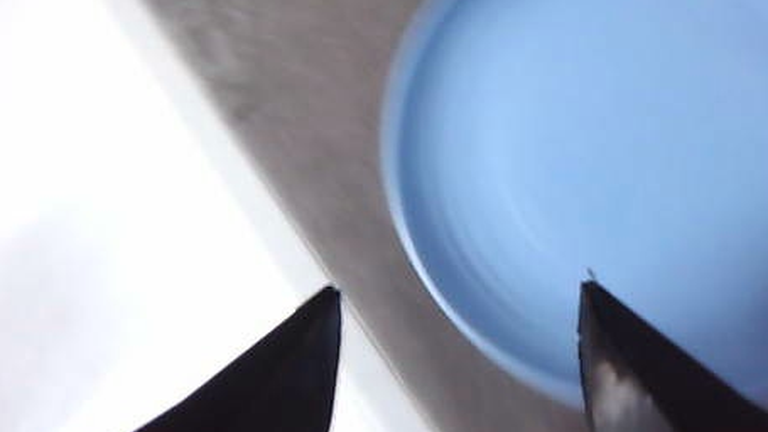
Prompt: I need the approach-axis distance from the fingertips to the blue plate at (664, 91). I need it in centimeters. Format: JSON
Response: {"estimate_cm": 17.8}

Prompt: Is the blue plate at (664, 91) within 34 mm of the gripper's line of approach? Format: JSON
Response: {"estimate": false}

